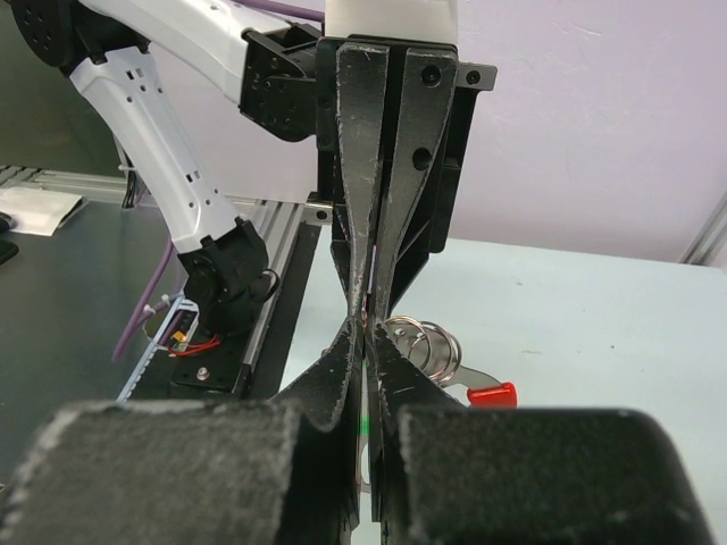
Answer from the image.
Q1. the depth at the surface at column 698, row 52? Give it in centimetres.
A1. 60.4

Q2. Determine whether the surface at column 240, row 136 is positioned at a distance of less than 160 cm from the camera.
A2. Yep

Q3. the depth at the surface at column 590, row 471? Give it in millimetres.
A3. 31

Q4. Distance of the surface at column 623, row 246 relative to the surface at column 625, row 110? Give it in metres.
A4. 0.261

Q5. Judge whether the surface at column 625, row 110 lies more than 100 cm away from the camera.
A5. Nope

